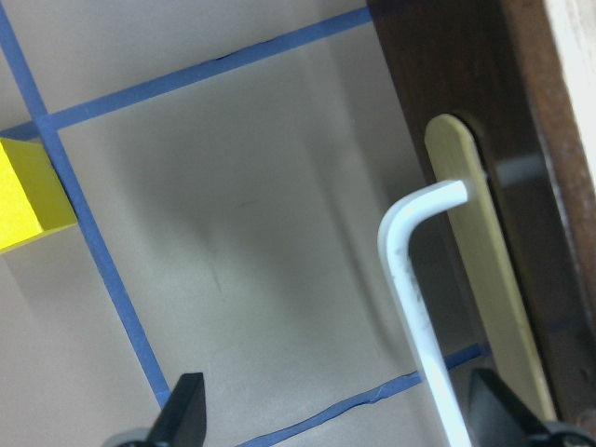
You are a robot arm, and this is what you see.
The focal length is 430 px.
[request] What is the distance that the fingertips are from the white bent handle seen at (433,199), in centimetres?
[reply] Something like 7.5 centimetres.
